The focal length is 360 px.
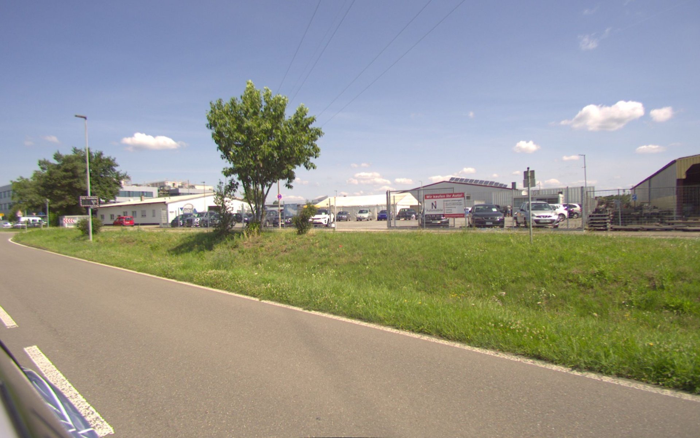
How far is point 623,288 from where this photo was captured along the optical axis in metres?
6.16

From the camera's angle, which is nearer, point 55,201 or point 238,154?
point 238,154

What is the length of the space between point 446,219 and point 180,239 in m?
14.9

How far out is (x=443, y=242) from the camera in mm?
9906

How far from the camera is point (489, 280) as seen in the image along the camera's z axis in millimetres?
7534

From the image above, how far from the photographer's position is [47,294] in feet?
26.3

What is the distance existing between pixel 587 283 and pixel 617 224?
1875cm

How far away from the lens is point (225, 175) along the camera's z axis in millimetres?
14361

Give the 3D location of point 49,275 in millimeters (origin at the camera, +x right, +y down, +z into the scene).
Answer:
(-9139, 1728, 11252)

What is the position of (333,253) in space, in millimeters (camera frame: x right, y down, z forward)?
(-347, 1092, 11282)

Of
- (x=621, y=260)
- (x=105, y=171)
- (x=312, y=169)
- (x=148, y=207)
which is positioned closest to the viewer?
(x=621, y=260)

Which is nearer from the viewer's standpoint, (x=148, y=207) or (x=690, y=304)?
(x=690, y=304)

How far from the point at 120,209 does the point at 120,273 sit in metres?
75.7

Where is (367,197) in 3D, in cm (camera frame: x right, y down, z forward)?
(371, -314, 5873)

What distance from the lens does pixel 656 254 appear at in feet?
23.7

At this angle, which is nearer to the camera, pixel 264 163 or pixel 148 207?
pixel 264 163

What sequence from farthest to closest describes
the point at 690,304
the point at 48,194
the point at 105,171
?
the point at 105,171
the point at 48,194
the point at 690,304

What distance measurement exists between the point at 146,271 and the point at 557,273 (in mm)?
11122

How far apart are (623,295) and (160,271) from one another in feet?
36.4

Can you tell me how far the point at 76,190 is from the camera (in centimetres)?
5465

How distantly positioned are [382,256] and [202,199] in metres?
67.6

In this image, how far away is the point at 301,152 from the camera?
47.6 ft

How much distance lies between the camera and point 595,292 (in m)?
6.31
